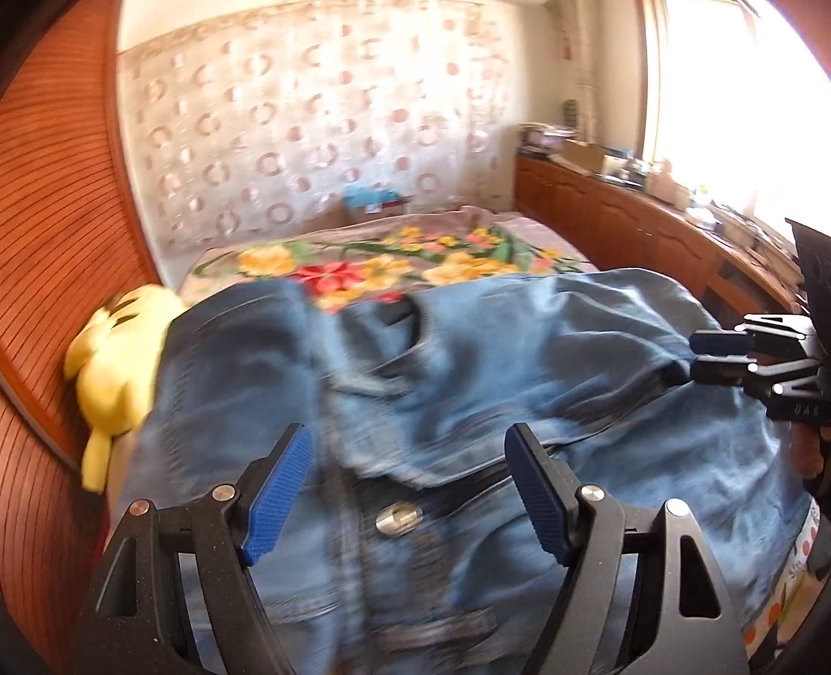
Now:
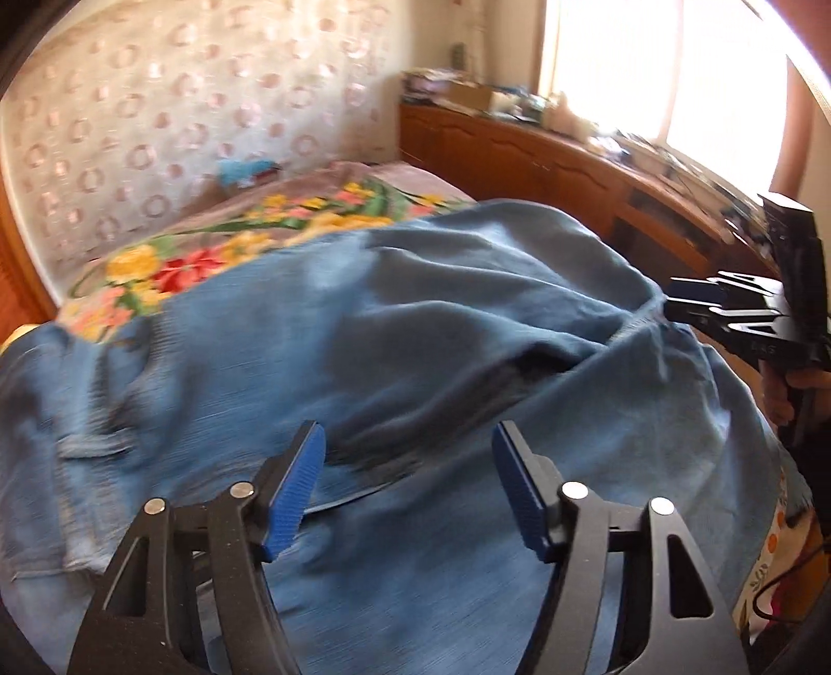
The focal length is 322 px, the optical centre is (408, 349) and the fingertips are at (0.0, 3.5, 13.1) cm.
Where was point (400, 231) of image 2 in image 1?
[574, 281]
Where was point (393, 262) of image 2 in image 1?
[577, 304]
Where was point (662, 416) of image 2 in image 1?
[735, 428]
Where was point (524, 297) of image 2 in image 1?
[659, 338]
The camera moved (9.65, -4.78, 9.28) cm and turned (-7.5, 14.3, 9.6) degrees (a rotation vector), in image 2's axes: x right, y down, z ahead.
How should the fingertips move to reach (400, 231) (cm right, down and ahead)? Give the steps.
Same point in image 1: (574, 281)
Lens distortion: too large to triangulate
Depth ≈ 25.6 cm
Right of the camera ≈ -0.7 cm
Down from the camera ≈ -9.9 cm
Offset = (right, down, depth) − fingertips = (-0.7, -9.9, 25.6) − (0.0, 3.5, 13.1) = (-0.7, -13.4, 12.5) cm
Between the fingers? no
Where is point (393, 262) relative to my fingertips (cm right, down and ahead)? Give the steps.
Same point in image 1: (577, 304)
Lens distortion: too large to triangulate
Depth ≈ 22.6 cm
Right of the camera ≈ -1.1 cm
Down from the camera ≈ -6.3 cm
Offset = (right, down, depth) − fingertips = (-1.1, -6.3, 22.6) − (0.0, 3.5, 13.1) = (-1.1, -9.8, 9.5) cm
Between the fingers? no
